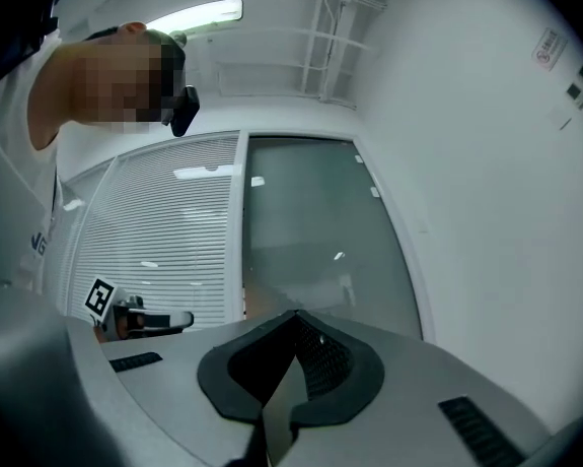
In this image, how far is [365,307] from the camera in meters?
0.516

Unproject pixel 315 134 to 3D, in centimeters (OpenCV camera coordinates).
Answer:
(14.0, -56.7, 78.5)

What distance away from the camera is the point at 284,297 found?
0.500 m

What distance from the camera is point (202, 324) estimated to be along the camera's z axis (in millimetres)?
422

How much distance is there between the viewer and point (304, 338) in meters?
0.091

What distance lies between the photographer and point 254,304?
0.479m

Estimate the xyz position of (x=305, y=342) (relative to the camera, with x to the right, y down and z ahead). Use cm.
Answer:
(1.0, 7.3, 8.9)

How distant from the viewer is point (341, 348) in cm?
6.2

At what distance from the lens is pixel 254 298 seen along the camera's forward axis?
0.487 meters

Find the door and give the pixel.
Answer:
(308, 222)

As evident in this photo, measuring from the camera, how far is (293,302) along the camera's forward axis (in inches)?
19.60
